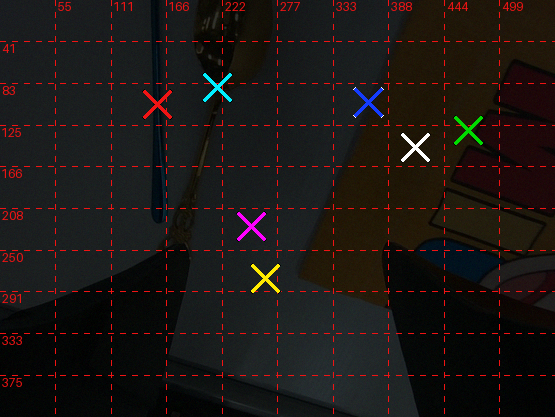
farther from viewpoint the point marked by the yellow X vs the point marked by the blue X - the point marked by the yellow X
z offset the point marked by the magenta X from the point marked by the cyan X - 0.035 m
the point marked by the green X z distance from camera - 0.203 m
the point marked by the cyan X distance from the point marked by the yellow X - 0.136 m
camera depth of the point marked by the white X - 0.209 m
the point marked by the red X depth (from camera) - 0.210 m
